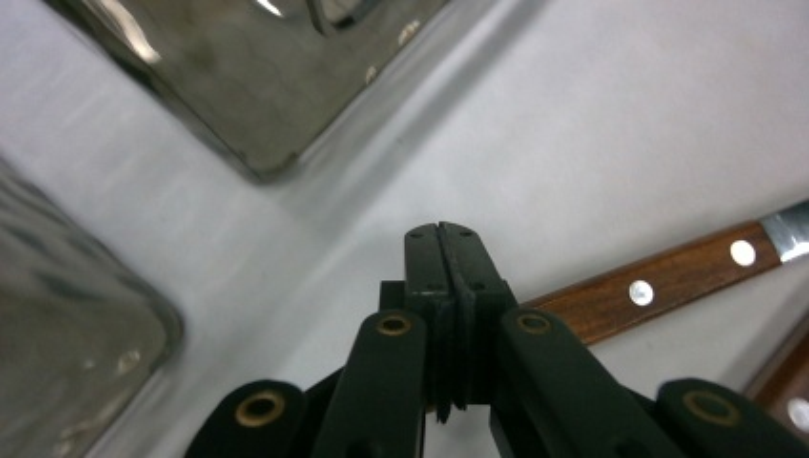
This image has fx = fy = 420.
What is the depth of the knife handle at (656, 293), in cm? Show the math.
True size ~ 1.3 cm
Edges: (644, 260), (663, 312)
Size in pixels = sqrt((663 - 644)**2 + (312 - 260)**2) = 55 px
Distance = focal length * true size / size in pixels = 420 * 1.3 / 55 = 9.9 cm
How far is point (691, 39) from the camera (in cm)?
12.8
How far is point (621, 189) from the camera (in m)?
0.12
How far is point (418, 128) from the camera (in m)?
0.12
